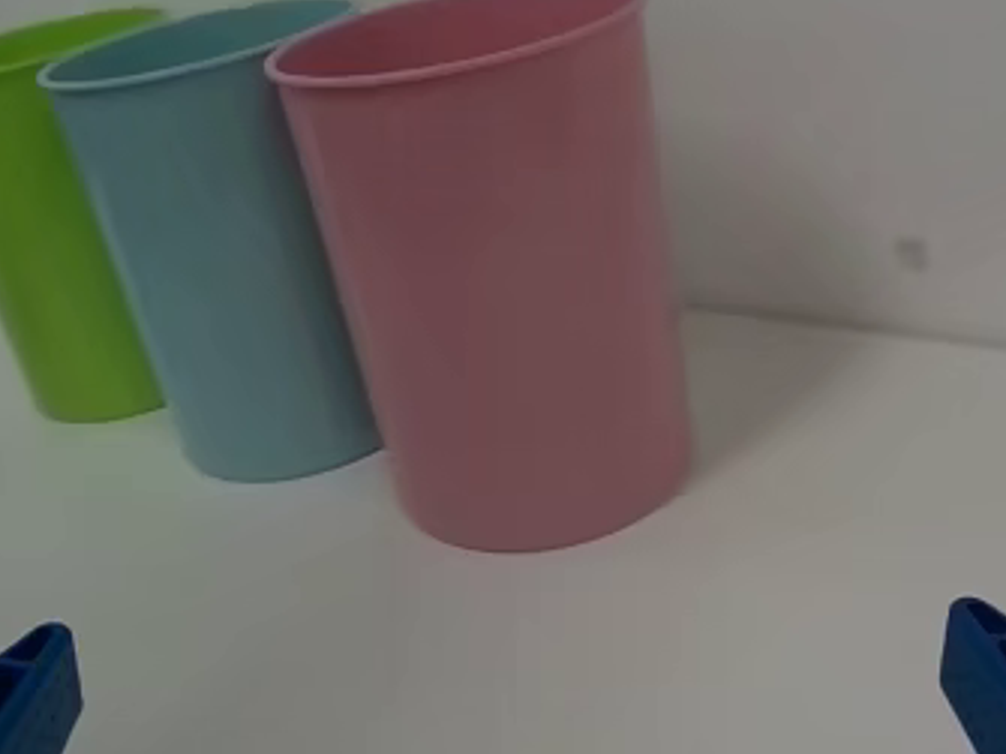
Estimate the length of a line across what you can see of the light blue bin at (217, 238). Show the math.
Physical size ≈ 25.2 cm
Edges: (194, 16), (223, 478)
Apparent size = √((223 - 194)² + (478 - 16)²) = 463 px
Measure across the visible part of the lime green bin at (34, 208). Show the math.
Physical size ≈ 23.2 cm
Edges: (31, 25), (31, 395)
Apparent size = 395 - 25 = 370 px
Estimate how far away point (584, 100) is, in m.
0.429
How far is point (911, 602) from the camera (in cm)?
43.0
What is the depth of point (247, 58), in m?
0.510
